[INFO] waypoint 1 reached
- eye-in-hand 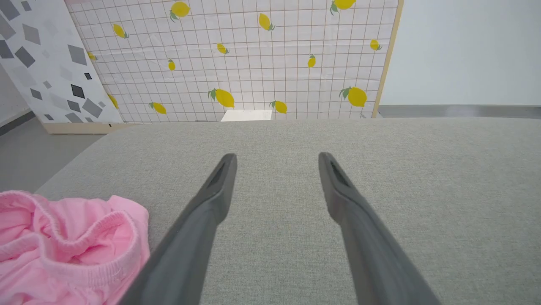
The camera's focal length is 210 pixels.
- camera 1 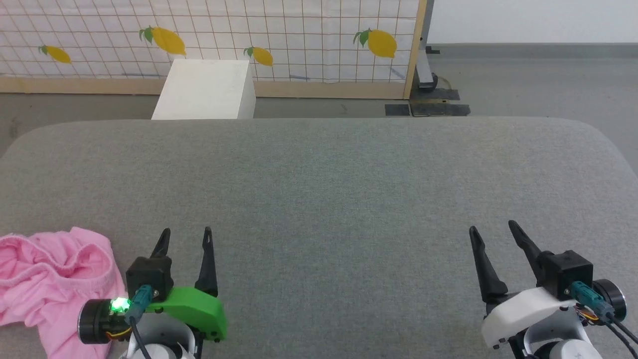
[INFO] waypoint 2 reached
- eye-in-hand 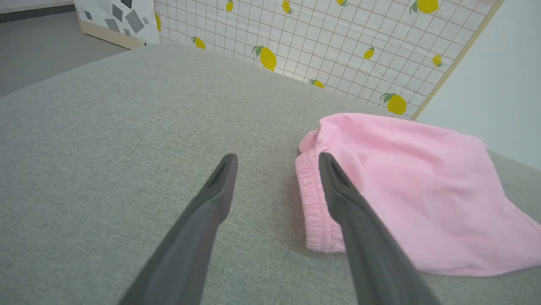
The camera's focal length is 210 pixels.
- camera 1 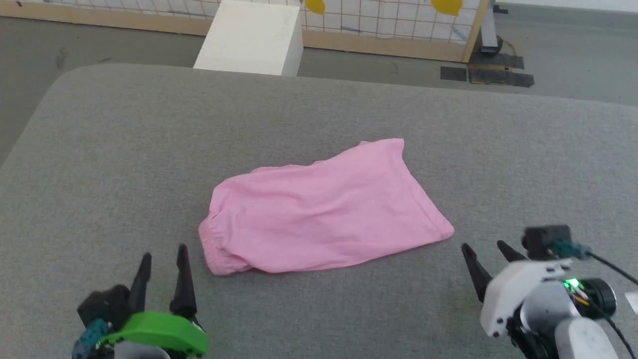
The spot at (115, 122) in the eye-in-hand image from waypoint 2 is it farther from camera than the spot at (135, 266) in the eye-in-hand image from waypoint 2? Yes.
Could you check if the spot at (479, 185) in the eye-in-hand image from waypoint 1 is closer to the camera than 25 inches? Yes.
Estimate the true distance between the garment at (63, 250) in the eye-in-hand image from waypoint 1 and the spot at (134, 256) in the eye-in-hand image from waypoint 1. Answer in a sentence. The 3D distance between the garment at (63, 250) in the eye-in-hand image from waypoint 1 and the spot at (134, 256) in the eye-in-hand image from waypoint 1 comes to 2.3 inches.
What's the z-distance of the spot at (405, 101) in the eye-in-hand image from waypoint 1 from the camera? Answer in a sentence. From where the picture was taken, the spot at (405, 101) in the eye-in-hand image from waypoint 1 is about 37.8 inches away.
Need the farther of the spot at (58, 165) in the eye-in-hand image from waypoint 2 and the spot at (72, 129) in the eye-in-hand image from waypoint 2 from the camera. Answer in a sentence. Comparing the spot at (72, 129) in the eye-in-hand image from waypoint 2 and the spot at (58, 165) in the eye-in-hand image from waypoint 2, the more distant object is the spot at (72, 129) in the eye-in-hand image from waypoint 2.
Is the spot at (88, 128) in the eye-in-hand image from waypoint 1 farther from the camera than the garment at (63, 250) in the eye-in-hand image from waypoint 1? Yes.
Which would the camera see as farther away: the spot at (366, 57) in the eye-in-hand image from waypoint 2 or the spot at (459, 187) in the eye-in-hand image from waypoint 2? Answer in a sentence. For the spot at (366, 57) in the eye-in-hand image from waypoint 2 versus the spot at (459, 187) in the eye-in-hand image from waypoint 2, the deeper object is the spot at (366, 57) in the eye-in-hand image from waypoint 2.
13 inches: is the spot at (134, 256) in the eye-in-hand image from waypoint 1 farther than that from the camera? No.
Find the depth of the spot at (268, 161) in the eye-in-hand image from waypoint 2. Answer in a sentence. Looking through the camera, the spot at (268, 161) in the eye-in-hand image from waypoint 2 is about 8.7 inches away.
